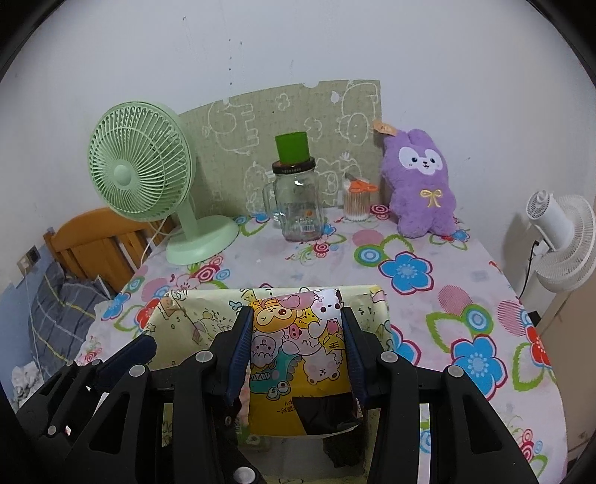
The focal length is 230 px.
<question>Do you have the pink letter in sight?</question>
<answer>no</answer>
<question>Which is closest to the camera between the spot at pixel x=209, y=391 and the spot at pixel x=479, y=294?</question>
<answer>the spot at pixel x=209, y=391</answer>
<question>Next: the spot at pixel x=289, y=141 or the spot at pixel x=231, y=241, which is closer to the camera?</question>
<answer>the spot at pixel x=289, y=141</answer>
